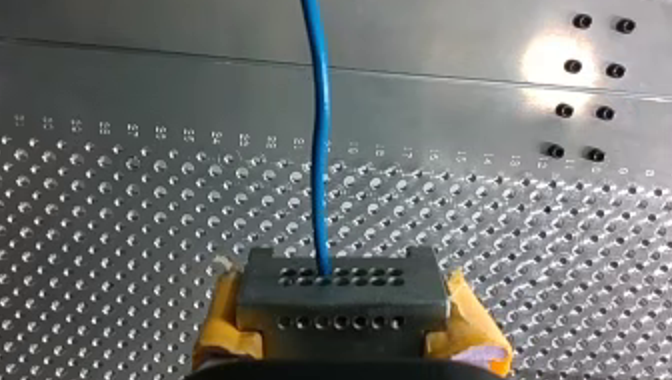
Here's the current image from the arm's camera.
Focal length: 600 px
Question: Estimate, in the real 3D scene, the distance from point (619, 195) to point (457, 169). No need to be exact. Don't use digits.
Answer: Twelve centimetres

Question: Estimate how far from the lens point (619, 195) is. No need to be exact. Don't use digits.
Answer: Forty-five centimetres

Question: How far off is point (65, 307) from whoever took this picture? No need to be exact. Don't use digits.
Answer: Forty-seven centimetres

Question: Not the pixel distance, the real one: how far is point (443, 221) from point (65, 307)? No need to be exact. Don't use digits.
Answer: Thirty centimetres

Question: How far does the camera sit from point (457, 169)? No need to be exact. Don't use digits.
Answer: Forty-five centimetres

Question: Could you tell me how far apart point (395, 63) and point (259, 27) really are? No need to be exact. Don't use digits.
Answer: Ten centimetres

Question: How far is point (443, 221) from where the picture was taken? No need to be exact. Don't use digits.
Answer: Forty-six centimetres

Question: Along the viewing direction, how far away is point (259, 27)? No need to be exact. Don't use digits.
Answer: Forty-two centimetres

